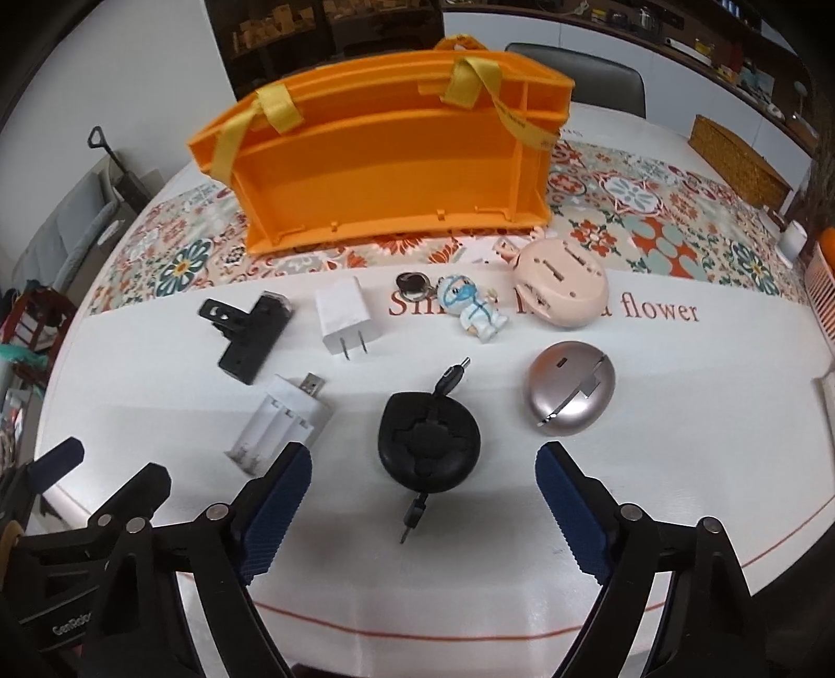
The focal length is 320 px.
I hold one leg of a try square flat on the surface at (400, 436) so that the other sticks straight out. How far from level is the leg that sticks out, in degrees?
85
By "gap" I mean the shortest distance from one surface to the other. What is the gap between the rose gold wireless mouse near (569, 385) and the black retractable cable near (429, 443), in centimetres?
3.1
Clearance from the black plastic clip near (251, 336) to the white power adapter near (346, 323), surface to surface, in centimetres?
2.6
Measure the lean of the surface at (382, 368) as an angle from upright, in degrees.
90
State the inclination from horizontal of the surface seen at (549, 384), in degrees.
21
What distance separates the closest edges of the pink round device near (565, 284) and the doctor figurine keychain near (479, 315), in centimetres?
1.4
